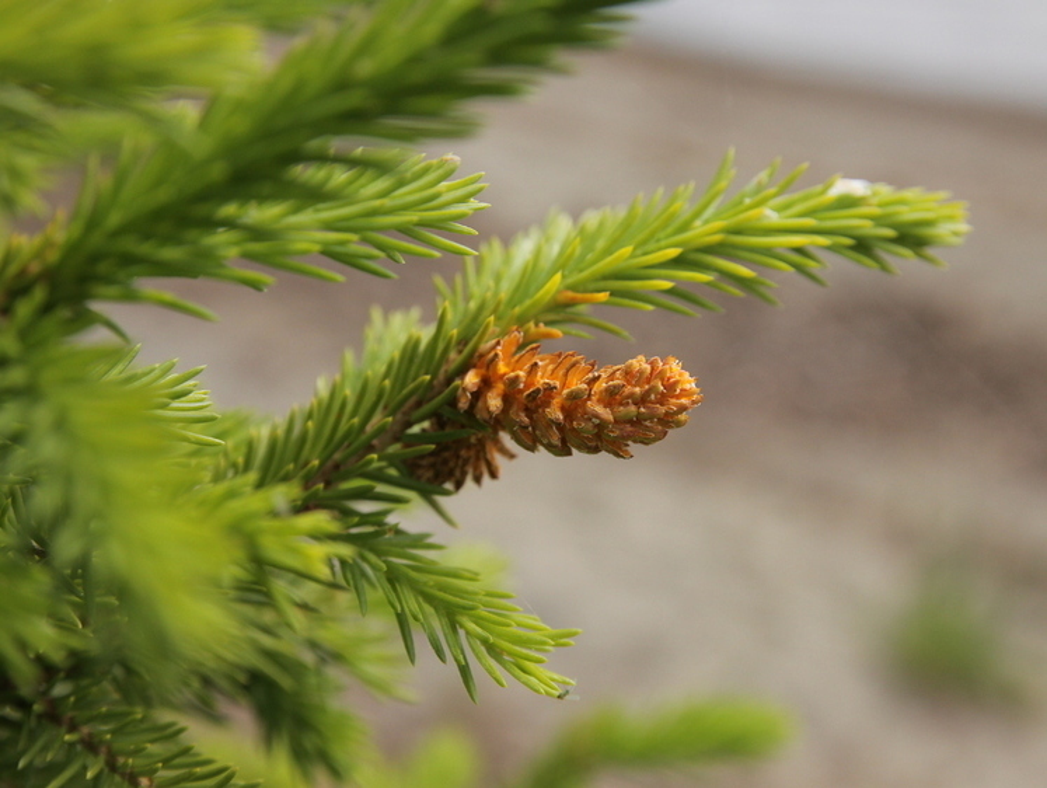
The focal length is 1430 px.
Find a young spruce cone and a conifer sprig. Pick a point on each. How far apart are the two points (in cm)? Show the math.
Young spruce cone: pixel (557, 407), depth ≈ 15.8 cm
Conifer sprig: pixel (544, 285), depth ≈ 17.4 cm
Difference across the image ≈ 1.5 cm
Depth difference = 17.4 − 15.8 = 1.6 cm
Straight-line distance = √(difference across the image² + depth difference²) = √(1.5² + 1.6²) = 2.2 cm
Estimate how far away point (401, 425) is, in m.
0.17
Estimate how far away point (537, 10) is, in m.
0.12
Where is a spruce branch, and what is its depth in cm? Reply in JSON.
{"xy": [698, 248], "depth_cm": 17.6}
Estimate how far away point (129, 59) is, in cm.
12.2
